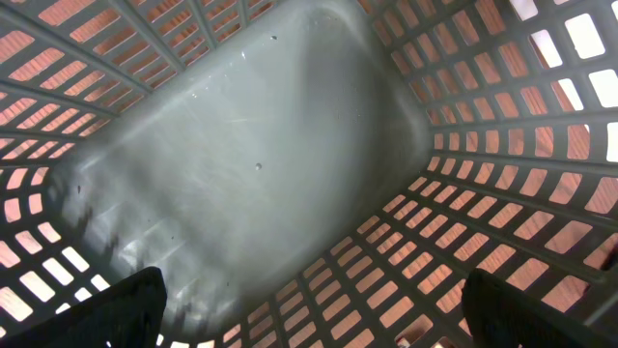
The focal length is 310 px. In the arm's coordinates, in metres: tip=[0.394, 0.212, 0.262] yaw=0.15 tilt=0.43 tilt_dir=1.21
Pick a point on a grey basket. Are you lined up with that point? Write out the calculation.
Grey basket: at (250, 165)
Where the gripper would land: (258, 185)
Offset right in the picture ≈ -0.009 m
Offset up in the picture ≈ 0.021 m
Picture right, in the arm's axes = (cos(yaw), sin(yaw)) = (cos(0.15), sin(0.15)) = (0.989, 0.149)
Picture up, in the arm's axes = (-sin(yaw), cos(yaw)) = (-0.149, 0.989)
Move = offset right × picture right + offset up × picture up = -0.009 × (0.989, 0.149) + 0.021 × (-0.149, 0.989) = (-0.012, 0.019) m
New position = tip + move = (0.394, 0.212) + (-0.012, 0.019) = (0.382, 0.231) m
Length of the move = √((-0.012)² + 0.019²) = 0.022 m
Lined up (within 0.02 m)? 0.022 ≥ 0.02, so no
